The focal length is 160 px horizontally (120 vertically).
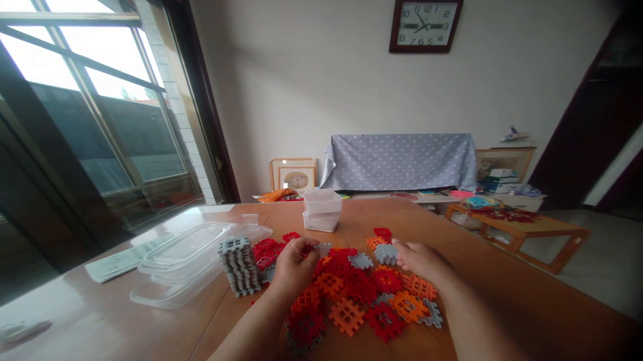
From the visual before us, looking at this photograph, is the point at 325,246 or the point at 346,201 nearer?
the point at 325,246

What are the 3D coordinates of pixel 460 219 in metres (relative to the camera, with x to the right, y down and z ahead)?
(1.513, 0.506, 1.767)

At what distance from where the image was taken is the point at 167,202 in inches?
65.95

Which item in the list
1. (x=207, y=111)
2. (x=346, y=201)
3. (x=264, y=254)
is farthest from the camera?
(x=207, y=111)

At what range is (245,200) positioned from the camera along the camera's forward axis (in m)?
1.727

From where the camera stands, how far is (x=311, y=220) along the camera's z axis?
22.97 inches

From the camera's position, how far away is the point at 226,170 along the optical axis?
4.900ft

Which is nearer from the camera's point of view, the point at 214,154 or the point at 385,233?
the point at 385,233

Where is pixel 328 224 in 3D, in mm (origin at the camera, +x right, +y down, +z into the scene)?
(18, 186, 570)

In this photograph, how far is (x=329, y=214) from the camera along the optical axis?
547 mm

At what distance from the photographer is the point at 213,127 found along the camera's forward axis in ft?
4.262

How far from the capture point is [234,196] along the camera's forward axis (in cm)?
164.6

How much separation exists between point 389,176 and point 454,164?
0.648m

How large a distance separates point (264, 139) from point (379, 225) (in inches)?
58.21

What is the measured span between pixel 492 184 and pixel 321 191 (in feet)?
7.390

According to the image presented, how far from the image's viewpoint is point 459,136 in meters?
1.461

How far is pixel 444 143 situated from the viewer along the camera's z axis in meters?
1.496

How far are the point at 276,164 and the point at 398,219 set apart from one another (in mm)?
1404

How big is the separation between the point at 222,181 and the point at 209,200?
381 mm

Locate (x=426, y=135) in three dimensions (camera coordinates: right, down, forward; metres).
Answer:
(0.949, -0.608, 1.475)

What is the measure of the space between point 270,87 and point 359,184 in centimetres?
136.6

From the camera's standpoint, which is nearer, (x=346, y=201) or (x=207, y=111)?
(x=346, y=201)

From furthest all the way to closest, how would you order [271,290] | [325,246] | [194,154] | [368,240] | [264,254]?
[194,154]
[368,240]
[264,254]
[325,246]
[271,290]
